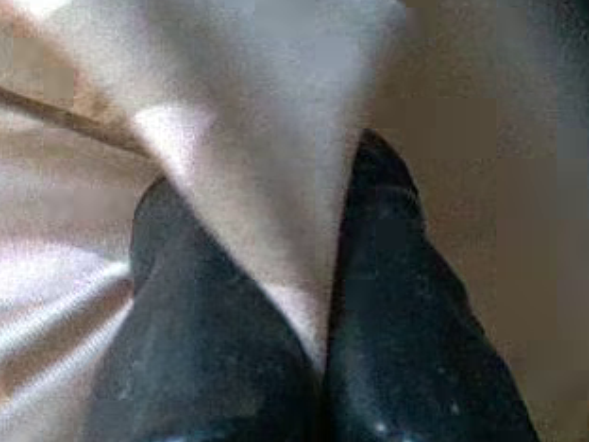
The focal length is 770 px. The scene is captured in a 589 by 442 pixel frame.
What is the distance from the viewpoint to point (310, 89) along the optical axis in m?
0.071

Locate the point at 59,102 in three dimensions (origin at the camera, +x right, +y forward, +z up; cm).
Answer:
(-2.9, 9.2, 1.4)

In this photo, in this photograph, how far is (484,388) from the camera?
0.057 metres

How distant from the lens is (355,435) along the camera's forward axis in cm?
5.6

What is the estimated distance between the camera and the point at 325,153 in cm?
6.8

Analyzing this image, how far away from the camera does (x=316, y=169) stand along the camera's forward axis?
6.6 cm

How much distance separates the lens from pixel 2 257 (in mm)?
95

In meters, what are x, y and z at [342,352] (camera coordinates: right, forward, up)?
(0.004, 0.058, -0.010)

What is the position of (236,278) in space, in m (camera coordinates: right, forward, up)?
(-0.005, 0.059, -0.005)

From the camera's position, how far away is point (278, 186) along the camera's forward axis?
0.063m

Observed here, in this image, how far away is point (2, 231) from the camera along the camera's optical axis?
0.312 feet

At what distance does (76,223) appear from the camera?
9.5 centimetres
